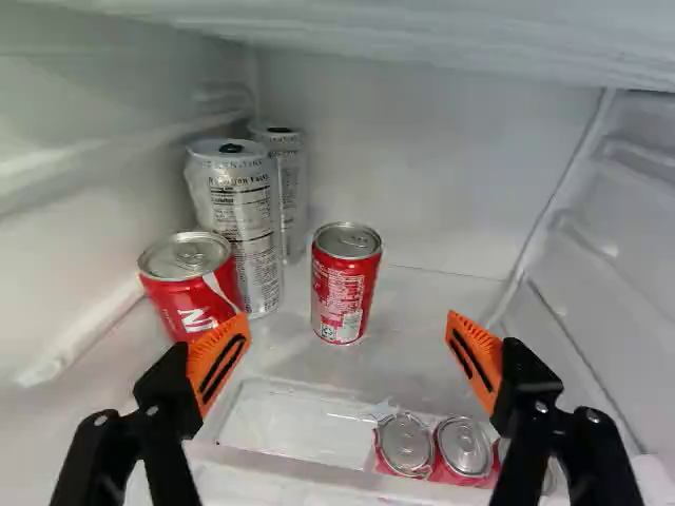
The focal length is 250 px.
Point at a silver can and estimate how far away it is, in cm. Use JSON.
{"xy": [230, 174], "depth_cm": 17.1}
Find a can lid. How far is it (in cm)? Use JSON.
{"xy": [343, 239], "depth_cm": 19.8}
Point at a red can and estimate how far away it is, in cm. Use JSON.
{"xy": [188, 269], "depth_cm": 16.1}
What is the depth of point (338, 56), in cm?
24.7
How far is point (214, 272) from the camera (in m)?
0.164
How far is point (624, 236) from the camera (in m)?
0.227
